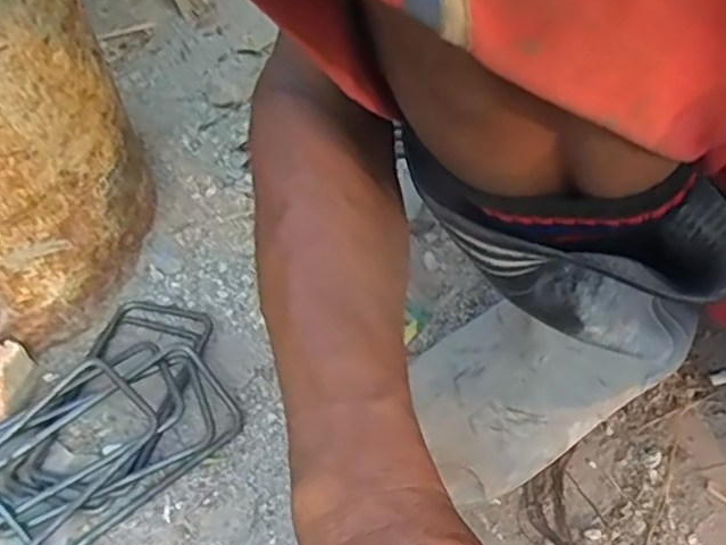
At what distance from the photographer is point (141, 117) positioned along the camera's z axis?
68.5cm

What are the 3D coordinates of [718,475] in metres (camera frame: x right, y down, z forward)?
(0.227, 0.129, 0.418)

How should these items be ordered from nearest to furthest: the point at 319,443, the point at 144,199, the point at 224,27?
1. the point at 319,443
2. the point at 144,199
3. the point at 224,27

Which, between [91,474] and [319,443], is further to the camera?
[91,474]

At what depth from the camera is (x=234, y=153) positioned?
0.647 metres

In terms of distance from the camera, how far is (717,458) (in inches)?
16.69

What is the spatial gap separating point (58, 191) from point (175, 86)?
302 millimetres

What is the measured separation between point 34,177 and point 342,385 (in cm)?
28.6

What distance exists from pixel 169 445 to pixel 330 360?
24.4 centimetres

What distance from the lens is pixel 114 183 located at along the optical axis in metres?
0.507

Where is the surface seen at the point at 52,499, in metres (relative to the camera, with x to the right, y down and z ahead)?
(-0.185, 0.138, 0.424)

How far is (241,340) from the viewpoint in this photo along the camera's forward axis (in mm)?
514

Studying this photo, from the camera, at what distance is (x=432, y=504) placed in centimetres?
21.1

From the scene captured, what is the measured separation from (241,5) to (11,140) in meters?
0.455

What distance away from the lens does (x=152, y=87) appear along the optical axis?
28.85 inches

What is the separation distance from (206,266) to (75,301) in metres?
0.097

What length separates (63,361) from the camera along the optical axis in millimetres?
509

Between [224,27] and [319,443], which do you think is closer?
[319,443]

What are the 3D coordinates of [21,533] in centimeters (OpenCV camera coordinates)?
(-19.9, 15.5, 41.2)

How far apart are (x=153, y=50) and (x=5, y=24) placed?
1.303ft

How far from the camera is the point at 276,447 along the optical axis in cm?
45.6

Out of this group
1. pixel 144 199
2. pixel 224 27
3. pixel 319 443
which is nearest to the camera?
pixel 319 443

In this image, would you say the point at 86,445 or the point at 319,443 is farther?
the point at 86,445
